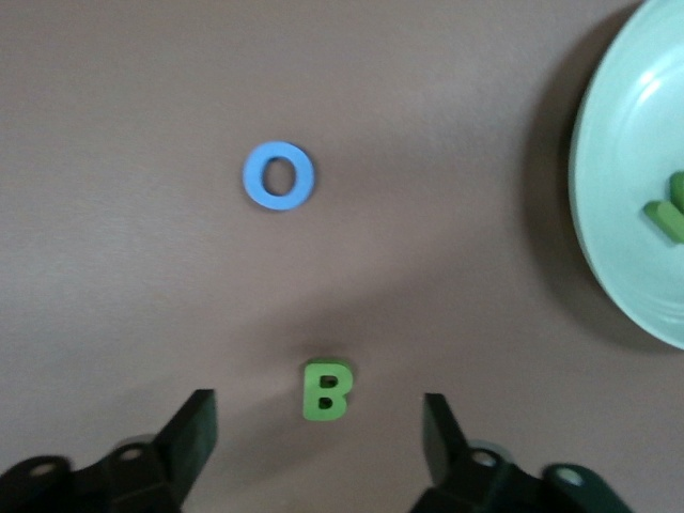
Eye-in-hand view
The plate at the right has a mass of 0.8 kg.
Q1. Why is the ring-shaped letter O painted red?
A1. It's blue, not red.

Q2. Could you work out how far sideways the hand has to go to line up with the green plate at x=620, y=182, in cm?
A2. right by 16

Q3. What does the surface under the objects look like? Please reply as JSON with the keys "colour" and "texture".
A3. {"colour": "greyish brown", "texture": "smooth"}

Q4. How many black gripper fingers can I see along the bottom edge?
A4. There are two black gripper fingers.

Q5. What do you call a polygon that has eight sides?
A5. An octagon

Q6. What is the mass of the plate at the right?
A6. 0.8 kg

Q7. Given the gripper's current pointing direction, how far ahead of the fingertips is the green plate at x=620, y=182, in cm? Digits only.
A7. 7

